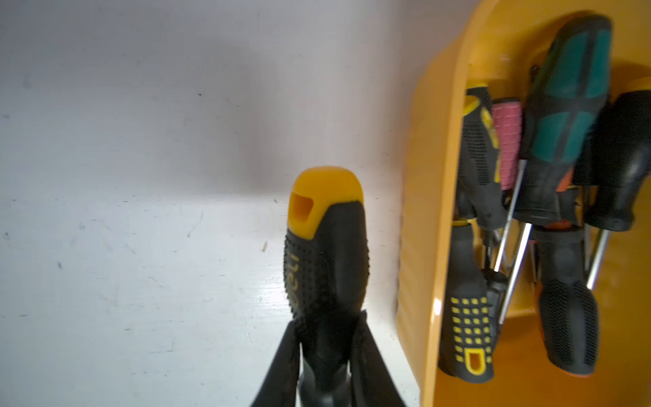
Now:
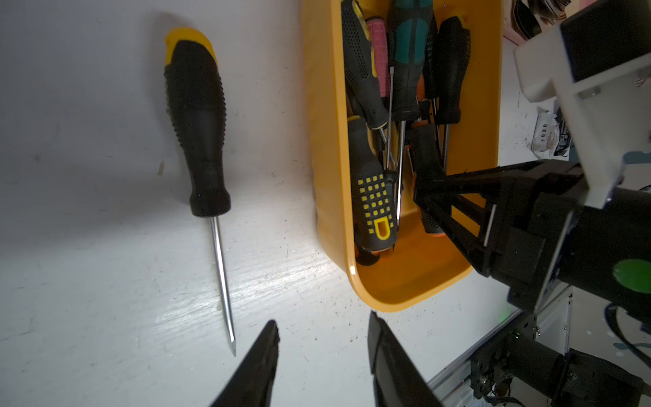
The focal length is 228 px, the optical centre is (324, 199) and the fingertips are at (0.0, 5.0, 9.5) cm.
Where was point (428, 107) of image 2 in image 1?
[574, 195]
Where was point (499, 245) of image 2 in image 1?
out of view
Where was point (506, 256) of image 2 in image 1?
out of view
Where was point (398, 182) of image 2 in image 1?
[508, 287]
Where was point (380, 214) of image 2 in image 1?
[475, 344]
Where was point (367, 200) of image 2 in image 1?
[460, 323]
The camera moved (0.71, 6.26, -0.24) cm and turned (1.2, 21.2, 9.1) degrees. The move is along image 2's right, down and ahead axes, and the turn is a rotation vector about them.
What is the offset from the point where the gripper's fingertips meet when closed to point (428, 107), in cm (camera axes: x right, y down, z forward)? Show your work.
Same point in image 1: (574, 195)
Lens distortion: small
Without the rotation = (574, 195) rotated by (-1.2, -21.2, -9.1) degrees = (435, 176)
Disparity in y = 176 - 107 = 69 px
Pixels from centre = 176 - 199 = -23 px
Depth = (focal length · move down - pixels from centre · move ahead) / disparity = (228 · 6.26 - (-23) · (-0.24)) / 69 = (1427.28 - 5.52) / 69 = 1421.76 / 69 = 20.6 cm
Right of the camera ≈ 9.4 cm
Down from the camera ≈ -7.8 cm
Offset = (right, down, depth) - fingertips = (9.4, -7.8, 20.6) - (0.0, 5.0, 9.5) = (9.4, -12.8, 11.1) cm
Between the fingers? no
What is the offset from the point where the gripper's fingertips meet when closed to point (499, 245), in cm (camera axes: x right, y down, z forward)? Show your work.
Same point in image 1: out of view, so can't triangulate
Depth ≈ 13.8 cm
Right of the camera ≈ 10.7 cm
Down from the camera ≈ 2.6 cm
Offset = (right, down, depth) - fingertips = (10.7, 2.6, 13.8) - (0.0, 5.0, 9.5) = (10.7, -2.4, 4.3) cm
Between the fingers? no
